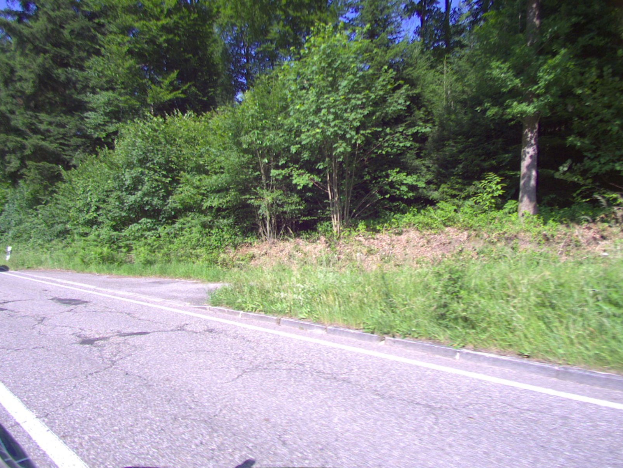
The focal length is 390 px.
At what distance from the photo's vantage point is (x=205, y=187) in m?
15.6

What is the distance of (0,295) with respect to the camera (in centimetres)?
1028

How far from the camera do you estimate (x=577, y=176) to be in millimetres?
11638

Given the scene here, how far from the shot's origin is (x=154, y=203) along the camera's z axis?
57.7 ft

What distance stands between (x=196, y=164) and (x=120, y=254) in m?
5.64

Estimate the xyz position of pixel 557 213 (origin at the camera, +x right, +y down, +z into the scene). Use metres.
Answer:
(7.82, -0.62, 12.64)

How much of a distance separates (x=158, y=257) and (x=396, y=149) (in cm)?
1050

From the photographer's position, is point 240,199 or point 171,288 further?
point 240,199

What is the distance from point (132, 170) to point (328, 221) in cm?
1014

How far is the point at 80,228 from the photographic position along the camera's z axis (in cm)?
2069

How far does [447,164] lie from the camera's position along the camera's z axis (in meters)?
16.4

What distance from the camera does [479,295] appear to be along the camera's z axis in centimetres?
488

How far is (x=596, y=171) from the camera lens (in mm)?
13405

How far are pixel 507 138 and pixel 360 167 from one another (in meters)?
5.46

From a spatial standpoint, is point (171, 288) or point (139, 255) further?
point (139, 255)

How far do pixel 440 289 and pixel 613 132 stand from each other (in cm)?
1044

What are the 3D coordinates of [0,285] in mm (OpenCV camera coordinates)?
(-10418, 1679, 12668)

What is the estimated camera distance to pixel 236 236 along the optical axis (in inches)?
700

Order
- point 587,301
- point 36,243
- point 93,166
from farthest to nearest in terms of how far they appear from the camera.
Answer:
point 36,243, point 93,166, point 587,301

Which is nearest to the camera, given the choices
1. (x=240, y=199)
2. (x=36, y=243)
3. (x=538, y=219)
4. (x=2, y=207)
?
(x=538, y=219)

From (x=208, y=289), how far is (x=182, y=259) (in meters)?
6.40

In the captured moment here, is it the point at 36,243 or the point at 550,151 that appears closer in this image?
the point at 550,151

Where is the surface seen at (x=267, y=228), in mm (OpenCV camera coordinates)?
(-1790, -226, 15557)
